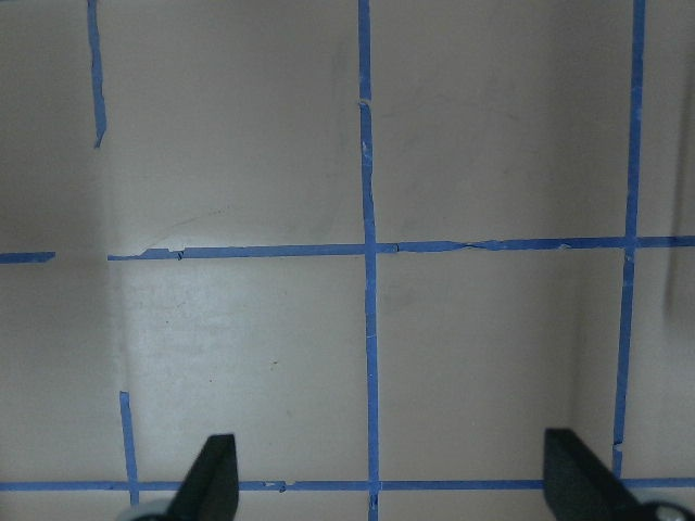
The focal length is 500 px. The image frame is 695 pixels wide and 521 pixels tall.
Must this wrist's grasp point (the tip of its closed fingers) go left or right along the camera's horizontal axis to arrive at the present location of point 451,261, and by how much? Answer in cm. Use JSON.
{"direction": "right", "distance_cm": 7.9}

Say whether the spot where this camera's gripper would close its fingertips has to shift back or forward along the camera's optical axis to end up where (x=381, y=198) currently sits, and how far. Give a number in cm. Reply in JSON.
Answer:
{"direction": "forward", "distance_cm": 29.8}

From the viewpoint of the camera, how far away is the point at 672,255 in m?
0.455

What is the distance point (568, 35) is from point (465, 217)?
17.8cm

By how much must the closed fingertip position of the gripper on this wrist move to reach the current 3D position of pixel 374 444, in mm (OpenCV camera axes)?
(9, 124, 334)

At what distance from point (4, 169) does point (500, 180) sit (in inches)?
18.02

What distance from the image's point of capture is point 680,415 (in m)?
0.477

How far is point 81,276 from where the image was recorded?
479 millimetres

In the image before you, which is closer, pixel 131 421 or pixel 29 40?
pixel 29 40

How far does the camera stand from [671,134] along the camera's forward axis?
43.9 cm

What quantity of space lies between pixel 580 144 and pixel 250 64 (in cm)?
30.1

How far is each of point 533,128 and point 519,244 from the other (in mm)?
104

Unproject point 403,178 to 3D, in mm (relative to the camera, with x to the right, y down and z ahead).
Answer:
(45, -71, 454)

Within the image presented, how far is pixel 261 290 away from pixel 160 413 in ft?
0.535

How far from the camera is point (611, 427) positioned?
482 millimetres

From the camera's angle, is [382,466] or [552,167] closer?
[552,167]

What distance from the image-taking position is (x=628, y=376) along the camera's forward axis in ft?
1.554

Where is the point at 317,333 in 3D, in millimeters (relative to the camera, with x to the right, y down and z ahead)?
(-35, 73, 479)

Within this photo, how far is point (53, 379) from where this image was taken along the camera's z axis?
49.5 centimetres

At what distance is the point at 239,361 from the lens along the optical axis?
48.6cm

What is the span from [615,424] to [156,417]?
44.7 centimetres

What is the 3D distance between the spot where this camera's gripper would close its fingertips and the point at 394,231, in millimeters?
314

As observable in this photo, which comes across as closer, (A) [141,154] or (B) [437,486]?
(A) [141,154]

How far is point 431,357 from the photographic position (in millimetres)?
478

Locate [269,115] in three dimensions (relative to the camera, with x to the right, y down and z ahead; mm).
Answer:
(-76, -127, 450)
